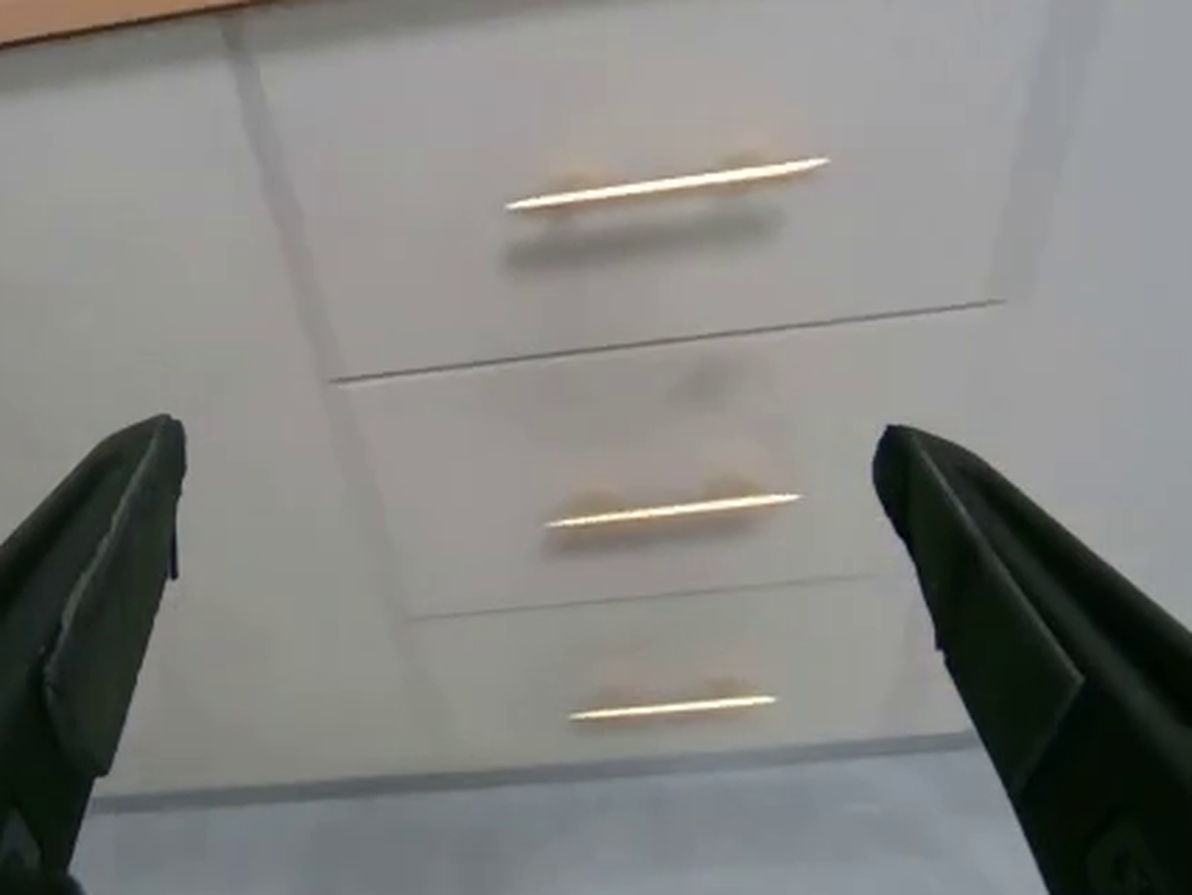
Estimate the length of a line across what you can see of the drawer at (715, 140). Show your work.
Actual size ~ 37.1 cm
Endpoints: (293, 189), (1022, 105)
Apparent size = sqrt((1022 - 293)**2 + (189 - 105)**2) = 734 px
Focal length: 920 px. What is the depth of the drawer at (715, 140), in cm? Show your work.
Depth = focal length * actual size / apparent size = 920 * 37.1 / 734 = 46.5 cm
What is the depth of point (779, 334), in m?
0.534
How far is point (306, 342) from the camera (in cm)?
54.0
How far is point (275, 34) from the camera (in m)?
0.431
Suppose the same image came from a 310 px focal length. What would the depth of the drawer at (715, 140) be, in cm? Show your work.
Depth = focal length * actual size / apparent size = 310 * 37.1 / 734 = 15.7 cm
